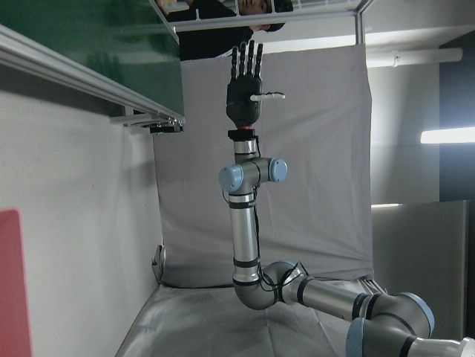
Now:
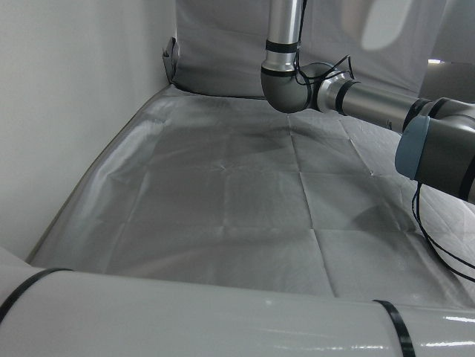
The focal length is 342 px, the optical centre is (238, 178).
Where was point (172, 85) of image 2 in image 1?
[161, 286]
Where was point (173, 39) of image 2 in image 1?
[160, 246]
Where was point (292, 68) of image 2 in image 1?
[257, 277]
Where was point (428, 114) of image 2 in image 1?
[366, 309]
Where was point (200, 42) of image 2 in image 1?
[182, 244]
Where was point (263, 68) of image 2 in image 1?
[234, 279]
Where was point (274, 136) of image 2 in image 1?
[252, 329]
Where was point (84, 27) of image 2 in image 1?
[92, 283]
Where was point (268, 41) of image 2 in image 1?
[234, 259]
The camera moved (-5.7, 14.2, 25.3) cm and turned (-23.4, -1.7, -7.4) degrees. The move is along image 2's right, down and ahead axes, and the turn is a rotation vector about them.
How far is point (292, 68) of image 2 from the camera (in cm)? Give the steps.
Same point in image 1: (257, 277)
Lens distortion: small
Corrected for the turn = (257, 277) rotated by (23.4, 1.7, 7.4) degrees = (263, 137)
Shift in y = 137 - 68 = 69 px
Pixels from centre = 137 - 178 = -41 px
Depth = (focal length * move down - pixels from centre * move ahead) / shift = (342 * 14.2 - (-41) * 25.3) / 69 = (4856.4 - (-1037.3)) / 69 = 5893.7 / 69 = 85.4 cm
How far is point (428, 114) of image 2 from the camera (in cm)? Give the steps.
Same point in image 1: (366, 309)
Lens distortion: small
Corrected for the turn = (366, 309) rotated by (23.4, 1.7, 7.4) degrees = (360, 179)
Shift in x = 360 - 428 = -68 px
Pixels from centre = 360 - 238 = 122 px
Depth = (focal length * move right - pixels from centre * move ahead) / shift = (342 * (-5.7) - 122 * 25.3) / (-68) = (-1949.4 - 3086.6) / (-68) = -5036 / (-68) = 74.1 cm
